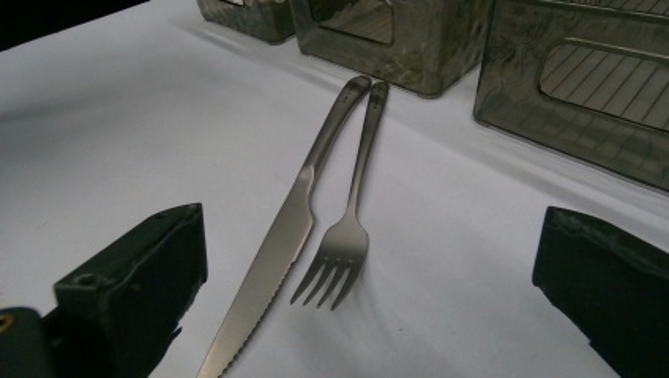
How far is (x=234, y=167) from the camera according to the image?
8.71 inches

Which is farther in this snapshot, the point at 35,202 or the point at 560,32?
the point at 35,202

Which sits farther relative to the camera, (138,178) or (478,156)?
(138,178)

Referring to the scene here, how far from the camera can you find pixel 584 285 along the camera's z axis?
0.07 meters

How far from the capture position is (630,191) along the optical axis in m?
0.17

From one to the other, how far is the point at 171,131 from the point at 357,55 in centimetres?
15.5

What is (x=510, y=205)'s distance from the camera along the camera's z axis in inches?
6.76

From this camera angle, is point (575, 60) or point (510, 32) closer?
point (510, 32)

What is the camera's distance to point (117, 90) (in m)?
0.32

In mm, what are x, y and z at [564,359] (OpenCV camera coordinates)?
(83, 62, 123)

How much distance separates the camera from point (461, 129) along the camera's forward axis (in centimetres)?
21.5

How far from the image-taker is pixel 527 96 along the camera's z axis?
7.23 inches

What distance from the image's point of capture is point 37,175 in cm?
24.8

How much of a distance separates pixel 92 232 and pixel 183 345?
104mm

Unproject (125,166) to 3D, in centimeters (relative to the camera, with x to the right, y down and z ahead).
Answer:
(-14.7, -1.6, 24.0)

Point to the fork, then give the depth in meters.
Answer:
(347, 237), 0.171 meters

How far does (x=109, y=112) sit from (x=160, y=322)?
0.968ft

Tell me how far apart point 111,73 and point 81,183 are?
0.17 metres
